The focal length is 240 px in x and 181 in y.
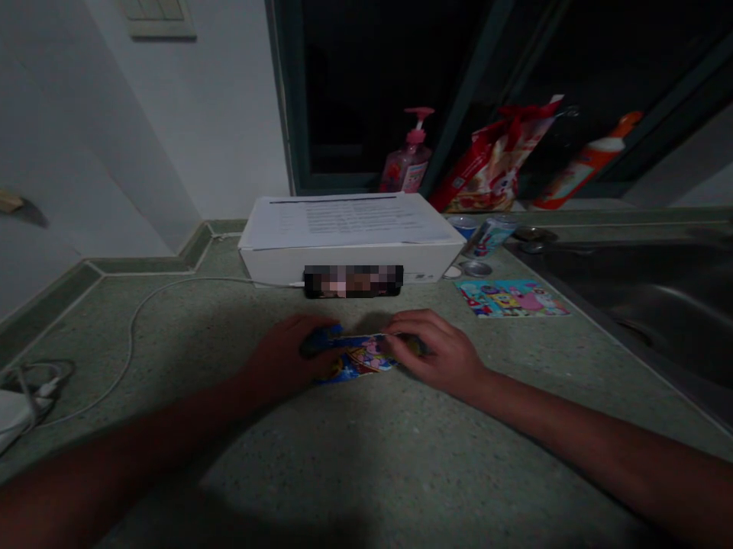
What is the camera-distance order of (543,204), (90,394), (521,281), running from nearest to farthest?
(90,394), (521,281), (543,204)

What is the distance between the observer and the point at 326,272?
38.0 centimetres

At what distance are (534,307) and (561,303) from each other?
0.175 feet

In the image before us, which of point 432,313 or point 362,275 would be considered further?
point 362,275

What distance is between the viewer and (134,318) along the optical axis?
0.323 m

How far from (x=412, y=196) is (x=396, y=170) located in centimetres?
8.2

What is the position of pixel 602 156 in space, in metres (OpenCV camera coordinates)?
(0.464, -0.315, 0.581)

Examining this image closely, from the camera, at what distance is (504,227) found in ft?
1.613

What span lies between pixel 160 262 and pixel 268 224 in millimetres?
247

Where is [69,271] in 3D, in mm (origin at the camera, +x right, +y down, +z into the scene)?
(-528, -7, 324)

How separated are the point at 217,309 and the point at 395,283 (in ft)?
1.025

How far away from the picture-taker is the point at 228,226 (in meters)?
0.537

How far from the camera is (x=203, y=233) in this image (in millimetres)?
469

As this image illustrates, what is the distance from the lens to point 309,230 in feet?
1.233

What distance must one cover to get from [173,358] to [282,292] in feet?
0.679

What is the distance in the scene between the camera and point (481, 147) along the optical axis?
541 millimetres

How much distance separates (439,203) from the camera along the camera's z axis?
0.642m

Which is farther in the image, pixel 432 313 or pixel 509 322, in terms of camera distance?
pixel 509 322

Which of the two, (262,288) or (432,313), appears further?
(262,288)

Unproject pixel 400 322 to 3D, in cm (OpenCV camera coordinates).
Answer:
(3.5, 7.0, 27.7)

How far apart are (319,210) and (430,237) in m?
0.205

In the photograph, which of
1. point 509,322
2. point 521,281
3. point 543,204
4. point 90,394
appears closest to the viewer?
point 90,394

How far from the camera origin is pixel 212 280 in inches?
16.17
